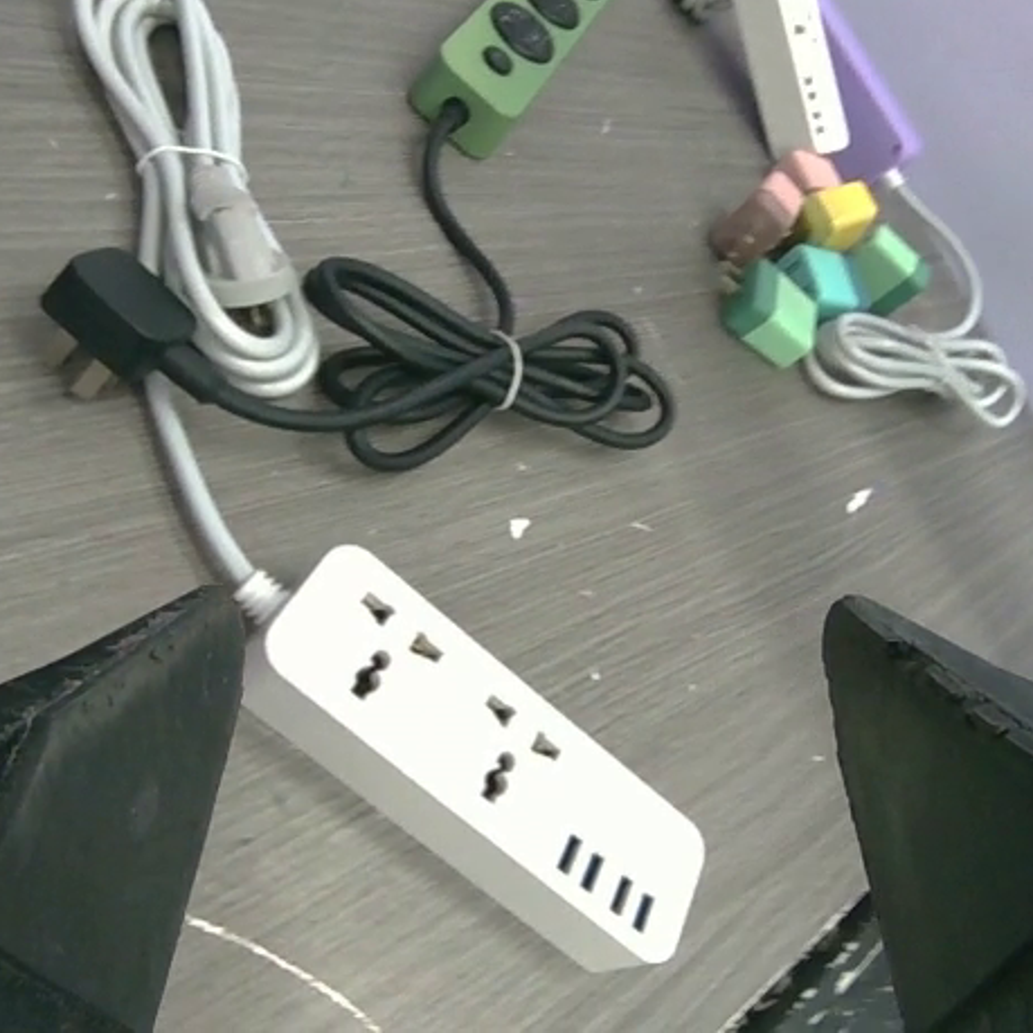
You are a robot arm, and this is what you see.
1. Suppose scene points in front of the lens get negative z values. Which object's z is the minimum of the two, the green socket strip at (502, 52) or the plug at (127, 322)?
the green socket strip
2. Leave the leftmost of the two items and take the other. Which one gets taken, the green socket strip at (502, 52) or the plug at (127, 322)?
the green socket strip
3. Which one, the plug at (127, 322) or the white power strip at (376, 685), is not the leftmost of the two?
the white power strip
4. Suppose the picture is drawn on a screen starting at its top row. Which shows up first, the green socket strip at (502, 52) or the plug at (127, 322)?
the green socket strip
